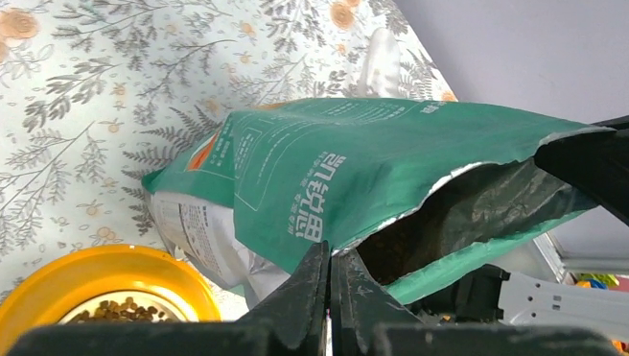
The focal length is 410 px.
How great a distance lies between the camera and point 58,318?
0.366m

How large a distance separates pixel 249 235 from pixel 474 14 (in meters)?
0.589

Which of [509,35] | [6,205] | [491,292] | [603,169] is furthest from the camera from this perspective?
[509,35]

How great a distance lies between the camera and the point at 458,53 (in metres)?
0.693

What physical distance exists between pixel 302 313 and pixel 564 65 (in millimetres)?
661

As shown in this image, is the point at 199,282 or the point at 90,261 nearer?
the point at 90,261

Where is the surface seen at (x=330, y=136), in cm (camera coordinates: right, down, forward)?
(0.8, -1.9, 19.6)

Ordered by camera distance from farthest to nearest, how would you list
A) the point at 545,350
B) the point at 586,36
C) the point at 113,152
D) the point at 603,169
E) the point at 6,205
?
the point at 586,36 > the point at 113,152 > the point at 6,205 > the point at 603,169 > the point at 545,350

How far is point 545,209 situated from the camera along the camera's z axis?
0.216 meters

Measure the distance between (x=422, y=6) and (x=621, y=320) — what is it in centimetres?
53.4

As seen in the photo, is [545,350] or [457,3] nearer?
[545,350]

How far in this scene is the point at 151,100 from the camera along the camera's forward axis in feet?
1.547

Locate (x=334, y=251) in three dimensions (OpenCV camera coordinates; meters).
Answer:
(0.007, 0.024, 0.134)

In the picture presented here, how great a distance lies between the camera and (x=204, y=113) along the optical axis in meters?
0.498

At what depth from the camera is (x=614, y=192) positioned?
0.202 metres

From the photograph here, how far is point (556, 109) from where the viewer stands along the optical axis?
64.3 cm

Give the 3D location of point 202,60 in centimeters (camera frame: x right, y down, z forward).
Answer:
(-13.2, -13.8, 50.7)

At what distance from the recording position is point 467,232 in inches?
8.83

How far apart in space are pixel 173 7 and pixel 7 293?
34.3 cm

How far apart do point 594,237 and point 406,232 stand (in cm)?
70.1

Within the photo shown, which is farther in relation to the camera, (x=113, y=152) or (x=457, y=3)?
(x=457, y=3)

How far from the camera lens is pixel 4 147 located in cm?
40.1

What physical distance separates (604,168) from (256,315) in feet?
0.664
